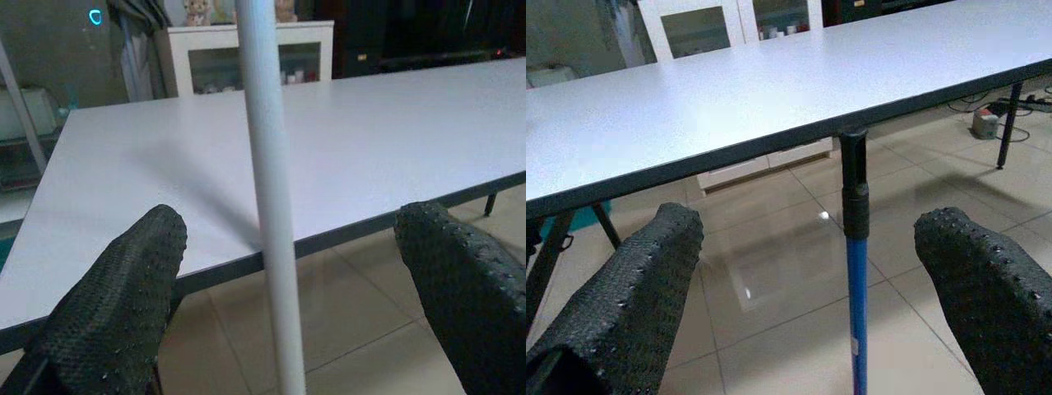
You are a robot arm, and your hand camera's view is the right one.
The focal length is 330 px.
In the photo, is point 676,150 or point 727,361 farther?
point 727,361

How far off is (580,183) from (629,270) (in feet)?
0.881

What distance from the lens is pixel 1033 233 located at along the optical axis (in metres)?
1.090

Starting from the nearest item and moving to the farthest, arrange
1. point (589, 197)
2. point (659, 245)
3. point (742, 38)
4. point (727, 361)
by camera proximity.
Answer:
point (659, 245), point (589, 197), point (727, 361), point (742, 38)

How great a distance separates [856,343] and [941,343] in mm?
550

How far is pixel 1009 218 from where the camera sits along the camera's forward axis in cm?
116.8

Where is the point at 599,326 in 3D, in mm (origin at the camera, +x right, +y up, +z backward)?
(-31, -22, -55)

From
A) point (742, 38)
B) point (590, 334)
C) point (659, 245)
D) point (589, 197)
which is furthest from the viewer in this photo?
point (742, 38)

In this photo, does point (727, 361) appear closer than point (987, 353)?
No

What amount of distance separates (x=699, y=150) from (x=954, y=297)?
0.264 metres

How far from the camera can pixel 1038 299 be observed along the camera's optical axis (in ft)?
0.197

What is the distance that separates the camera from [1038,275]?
65 mm

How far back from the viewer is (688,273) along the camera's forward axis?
0.297ft

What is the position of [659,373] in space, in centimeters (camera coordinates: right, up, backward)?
(-2.8, -4.0, -7.3)

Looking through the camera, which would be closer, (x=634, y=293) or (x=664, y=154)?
(x=634, y=293)

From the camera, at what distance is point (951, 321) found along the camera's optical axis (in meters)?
0.089

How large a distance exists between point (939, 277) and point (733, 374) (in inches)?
35.19

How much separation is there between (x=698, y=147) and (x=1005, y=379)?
0.953 feet

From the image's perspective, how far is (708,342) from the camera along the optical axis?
94.4cm

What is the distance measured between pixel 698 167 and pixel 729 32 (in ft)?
3.958

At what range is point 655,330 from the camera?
0.225 ft

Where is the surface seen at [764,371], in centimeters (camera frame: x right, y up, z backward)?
(-5.6, -45.2, -84.3)

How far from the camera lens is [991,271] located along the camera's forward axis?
0.070 metres
